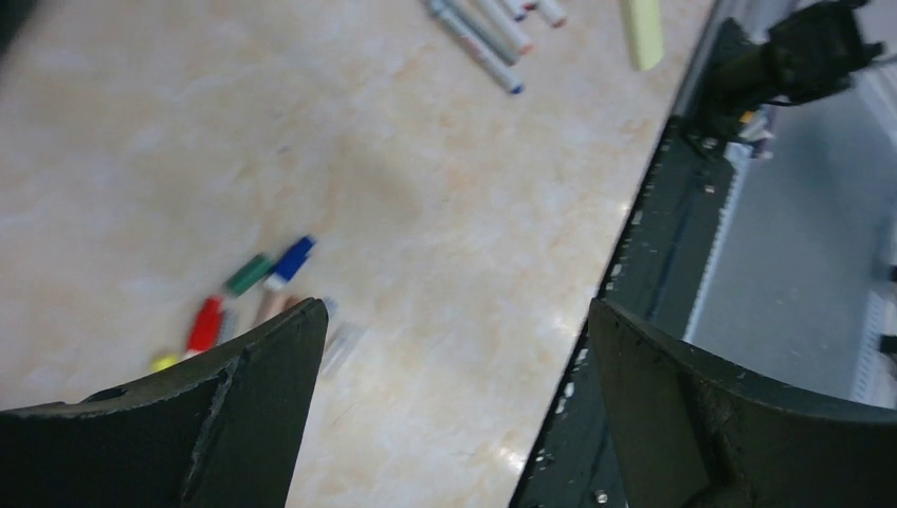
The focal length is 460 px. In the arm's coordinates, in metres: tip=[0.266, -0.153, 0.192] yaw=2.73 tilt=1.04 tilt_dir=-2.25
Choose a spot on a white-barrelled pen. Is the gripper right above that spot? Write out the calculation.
White-barrelled pen: pixel (499, 71)
Going straight down, the gripper lands at: (345, 309)
Error right in the image: about 0.126 m
Error up in the image: about 0.204 m
Image right, in the arm's axes = (cos(yaw), sin(yaw)) = (cos(2.73), sin(2.73)) = (-0.916, 0.400)
Image up, in the arm's axes = (-sin(yaw), cos(yaw)) = (-0.400, -0.916)
Move = error right * image right + error up * image up = 0.126 * (-0.916, 0.400) + 0.204 * (-0.400, -0.916) = (-0.197, -0.136) m
Goal = tip + move = (0.266, -0.153) + (-0.197, -0.136) = (0.069, -0.289) m
Distance to move = sqrt((-0.197)^2 + (-0.136)^2) = 0.239 m
Lined up (within 0.02 m)? 0.239 >= 0.02, so no
